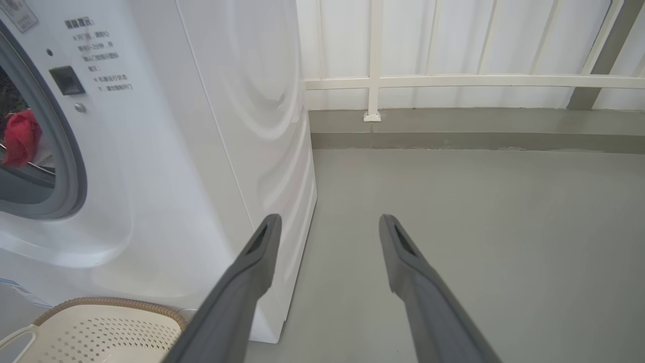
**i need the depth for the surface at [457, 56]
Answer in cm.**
101.2 centimeters

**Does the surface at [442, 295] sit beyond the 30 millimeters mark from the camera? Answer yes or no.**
yes

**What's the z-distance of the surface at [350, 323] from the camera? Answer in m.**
0.507 meters

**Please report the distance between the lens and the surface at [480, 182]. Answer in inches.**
33.3 inches

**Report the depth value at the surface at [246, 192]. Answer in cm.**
31.2 centimeters

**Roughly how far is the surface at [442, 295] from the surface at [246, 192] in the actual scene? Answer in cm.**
27.7 centimeters

